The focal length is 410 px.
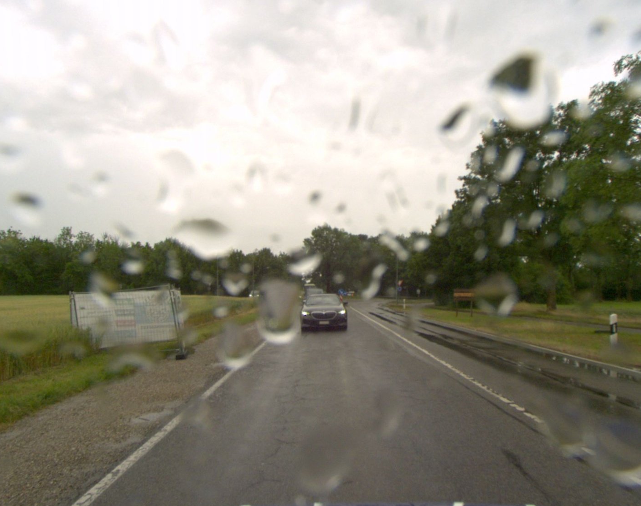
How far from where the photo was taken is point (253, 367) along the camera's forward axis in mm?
9289

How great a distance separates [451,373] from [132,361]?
26.1 ft

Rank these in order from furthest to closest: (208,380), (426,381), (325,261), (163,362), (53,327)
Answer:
1. (325,261)
2. (53,327)
3. (163,362)
4. (208,380)
5. (426,381)

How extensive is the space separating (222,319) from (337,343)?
50.4 ft

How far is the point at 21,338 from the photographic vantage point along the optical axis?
10.1m

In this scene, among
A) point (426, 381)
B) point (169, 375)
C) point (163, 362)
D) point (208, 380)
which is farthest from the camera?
point (163, 362)

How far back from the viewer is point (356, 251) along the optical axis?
72452 millimetres

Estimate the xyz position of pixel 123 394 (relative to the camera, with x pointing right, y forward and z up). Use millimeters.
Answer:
(-3694, 7551, -2651)

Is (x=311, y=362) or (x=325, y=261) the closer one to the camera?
(x=311, y=362)

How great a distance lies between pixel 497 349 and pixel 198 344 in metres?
10.0

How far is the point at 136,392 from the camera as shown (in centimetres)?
761

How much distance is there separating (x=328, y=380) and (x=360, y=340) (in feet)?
20.2

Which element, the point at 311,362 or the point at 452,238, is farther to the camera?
the point at 452,238

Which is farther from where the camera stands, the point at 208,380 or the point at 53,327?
the point at 53,327

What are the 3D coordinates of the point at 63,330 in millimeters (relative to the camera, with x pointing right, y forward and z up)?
(-7326, 11629, -2222)

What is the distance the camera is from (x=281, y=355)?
10.8 m

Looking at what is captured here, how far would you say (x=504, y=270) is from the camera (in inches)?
1441

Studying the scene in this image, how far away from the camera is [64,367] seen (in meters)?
10.7

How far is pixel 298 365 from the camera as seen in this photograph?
9260 mm

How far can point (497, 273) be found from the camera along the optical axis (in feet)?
120

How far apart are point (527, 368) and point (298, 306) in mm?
31766

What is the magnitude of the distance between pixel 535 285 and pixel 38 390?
7225cm

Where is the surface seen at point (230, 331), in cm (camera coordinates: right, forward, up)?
(-421, 1905, -371)
